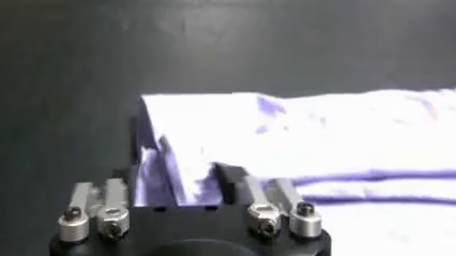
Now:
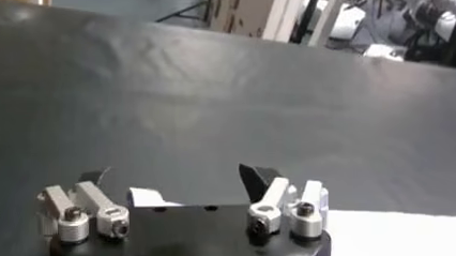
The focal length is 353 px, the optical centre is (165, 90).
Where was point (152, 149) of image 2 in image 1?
[167, 43]
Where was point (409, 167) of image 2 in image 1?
[398, 39]
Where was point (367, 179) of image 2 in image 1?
[357, 50]
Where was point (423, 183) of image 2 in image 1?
[409, 50]
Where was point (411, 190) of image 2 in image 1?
[397, 55]
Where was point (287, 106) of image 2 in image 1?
[287, 2]
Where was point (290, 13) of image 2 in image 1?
out of view
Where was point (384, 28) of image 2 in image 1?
out of view
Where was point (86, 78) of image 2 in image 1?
out of view
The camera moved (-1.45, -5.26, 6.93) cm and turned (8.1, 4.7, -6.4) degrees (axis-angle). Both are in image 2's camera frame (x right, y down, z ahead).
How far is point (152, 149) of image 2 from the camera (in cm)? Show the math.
In image 1: (167, 43)
Lens distortion: small
With the camera's turn undone = (167, 43) rotated by (-8.1, -4.7, 6.4) degrees = (141, 92)
Parallax in y = 92 − 149 = -57 px
Pixels from centre = 92 − 90 = 2 px
Depth = (focal length × move down − pixels from centre × move ahead) ÷ parallax = (353 × (-5.26) − 2 × 6.93) ÷ (-57) = (-1856.78 − 13.86) ÷ (-57) = -1870.64 ÷ (-57) = 32.8 cm
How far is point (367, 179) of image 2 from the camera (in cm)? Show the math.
In image 1: (357, 50)
Lens distortion: small
With the camera's turn undone = (357, 50) rotated by (-8.1, -4.7, 6.4) degrees = (321, 120)
Parallax in y = 120 − 179 = -59 px
Pixels from centre = 120 − 90 = 30 px
Depth = (focal length × move down − pixels from centre × move ahead) ÷ parallax = (353 × (-5.26) − 30 × 6.93) ÷ (-59) = (-1856.78 − 207.9) ÷ (-59) = -2064.68 ÷ (-59) = 35.0 cm
